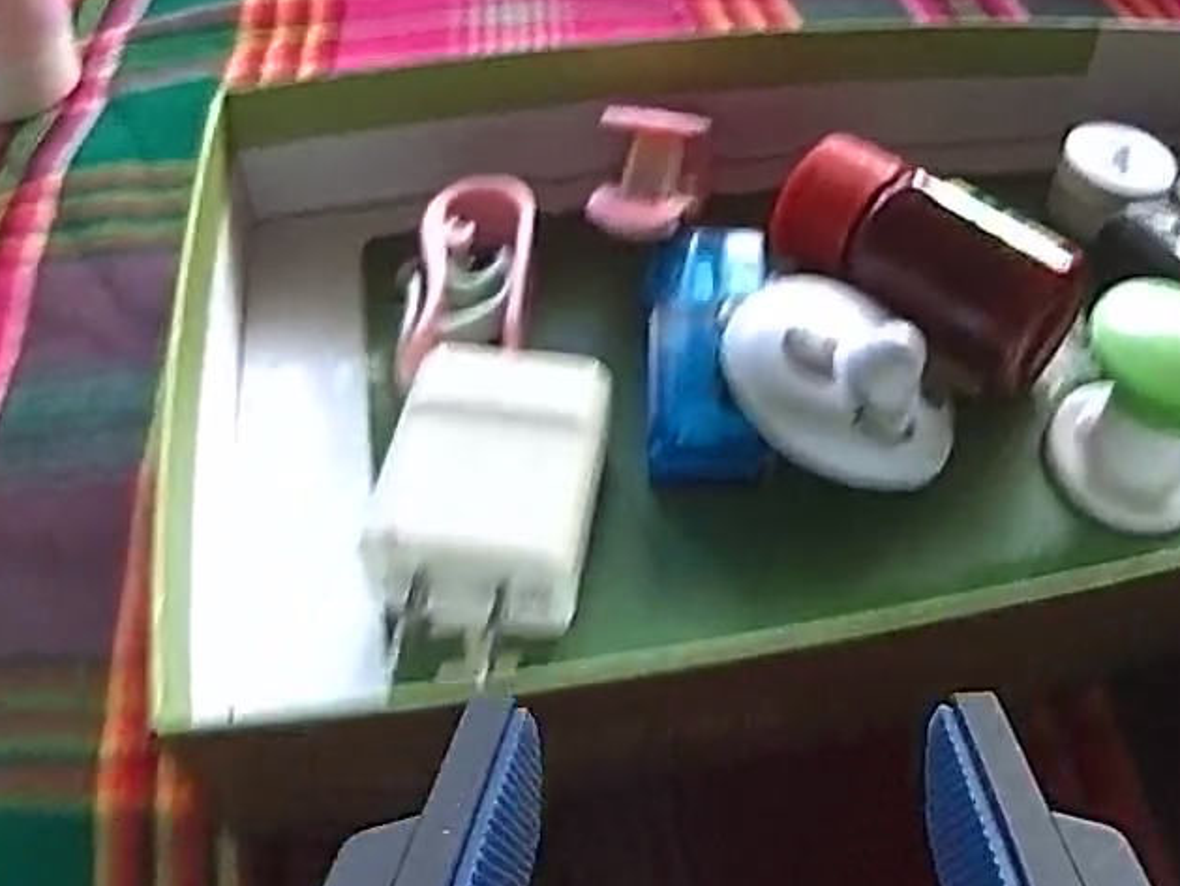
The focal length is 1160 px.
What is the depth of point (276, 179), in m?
0.23
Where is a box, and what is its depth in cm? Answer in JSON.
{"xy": [274, 299], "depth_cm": 22.2}
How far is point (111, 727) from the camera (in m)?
0.16
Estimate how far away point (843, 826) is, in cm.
16.0
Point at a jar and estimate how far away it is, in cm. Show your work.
Position in the image: (993, 291)
Endpoints: (789, 177), (1061, 341)
Apparent size = sqrt((1061 - 789)**2 + (341 - 177)**2) = 318 px
Physical size ~ 5.9 cm
Depth = focal length * physical size / apparent size = 1160 * 5.9 / 318 = 21.5 cm
